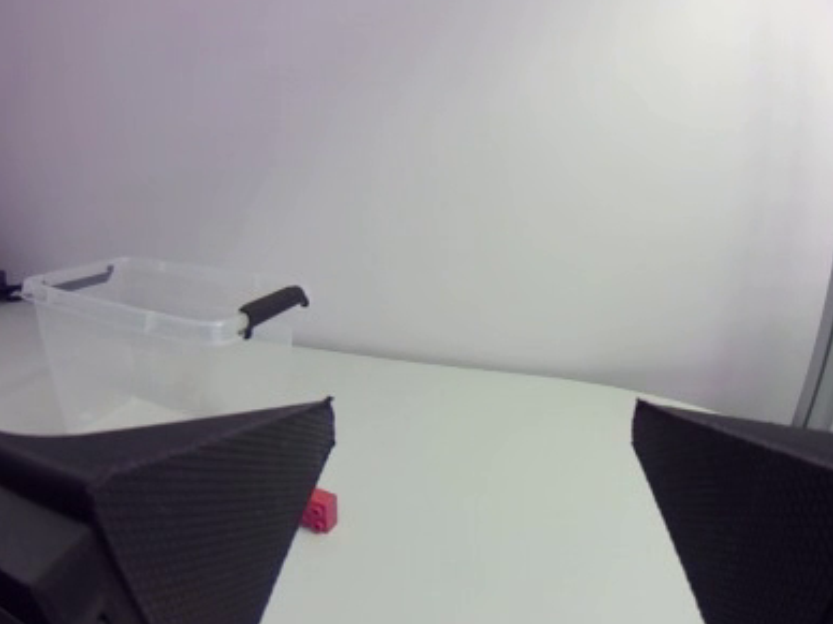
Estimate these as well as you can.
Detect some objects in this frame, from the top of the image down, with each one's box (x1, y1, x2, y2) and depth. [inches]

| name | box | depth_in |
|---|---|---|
| clear plastic bin | [24, 257, 292, 431] | 12.7 |
| red block | [301, 489, 337, 534] | 13.9 |

